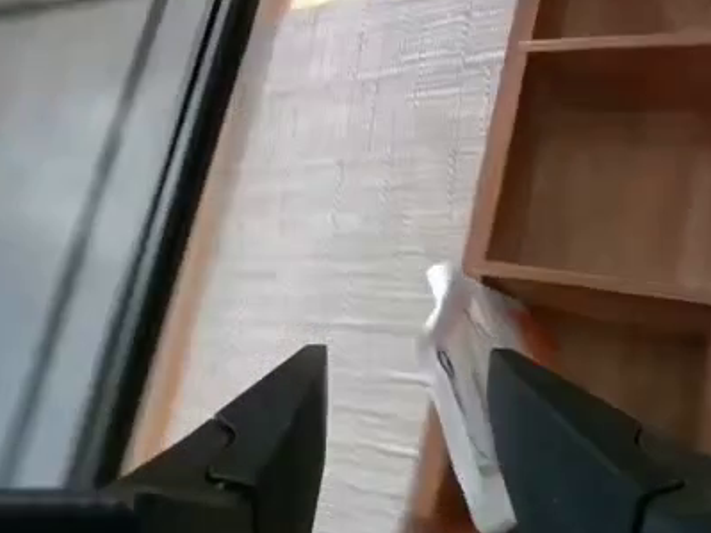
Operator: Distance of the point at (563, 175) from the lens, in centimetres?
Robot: 21.8 cm.
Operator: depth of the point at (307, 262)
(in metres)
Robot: 0.269 m.
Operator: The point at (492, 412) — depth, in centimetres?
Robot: 9.9 cm.
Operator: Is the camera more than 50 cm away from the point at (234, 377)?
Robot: No.
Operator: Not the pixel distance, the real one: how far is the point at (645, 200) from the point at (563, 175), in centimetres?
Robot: 3.1 cm.
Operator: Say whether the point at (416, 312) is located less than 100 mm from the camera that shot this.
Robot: No.
